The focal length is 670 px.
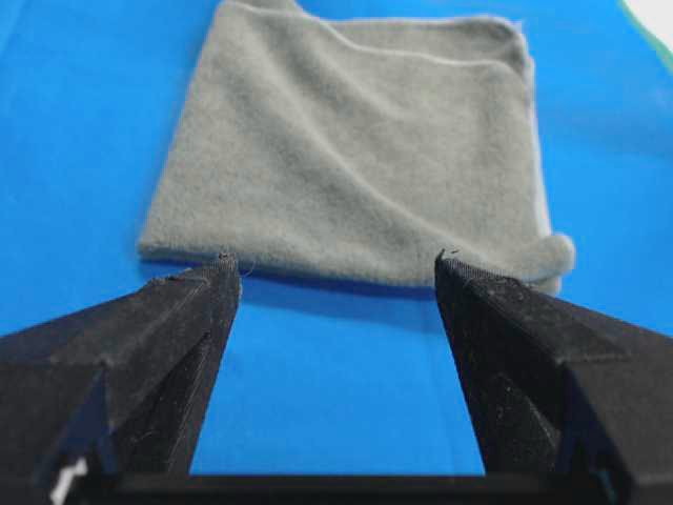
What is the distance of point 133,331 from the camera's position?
9.6 cm

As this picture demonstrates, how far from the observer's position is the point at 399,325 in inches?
13.88

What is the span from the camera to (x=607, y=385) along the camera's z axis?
8.2 cm

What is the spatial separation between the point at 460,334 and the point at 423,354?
0.207 meters

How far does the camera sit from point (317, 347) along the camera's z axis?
33.8 centimetres

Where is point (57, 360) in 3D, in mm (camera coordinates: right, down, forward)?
(-34, 14, 86)

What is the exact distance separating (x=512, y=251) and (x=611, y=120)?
0.180m

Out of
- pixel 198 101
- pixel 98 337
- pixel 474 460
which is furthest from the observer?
pixel 198 101

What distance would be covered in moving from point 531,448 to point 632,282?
0.313 metres

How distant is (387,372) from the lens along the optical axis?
0.334m

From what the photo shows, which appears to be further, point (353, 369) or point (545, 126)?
point (545, 126)

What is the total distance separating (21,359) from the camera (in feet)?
0.284

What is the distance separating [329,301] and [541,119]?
0.767 feet

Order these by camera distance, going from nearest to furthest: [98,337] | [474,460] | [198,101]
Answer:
[98,337] → [474,460] → [198,101]

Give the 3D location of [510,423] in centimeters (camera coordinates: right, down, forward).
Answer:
(3.4, 3.2, 12.3)

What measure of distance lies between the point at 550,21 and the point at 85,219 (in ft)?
1.399

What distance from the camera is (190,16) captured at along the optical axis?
1.676 ft

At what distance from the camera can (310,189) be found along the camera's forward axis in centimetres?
39.5

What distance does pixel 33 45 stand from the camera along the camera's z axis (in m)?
0.463

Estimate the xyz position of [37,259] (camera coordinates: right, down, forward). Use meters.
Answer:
(-0.150, 0.006, 0.348)

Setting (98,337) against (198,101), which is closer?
(98,337)

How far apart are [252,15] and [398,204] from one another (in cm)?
18.9
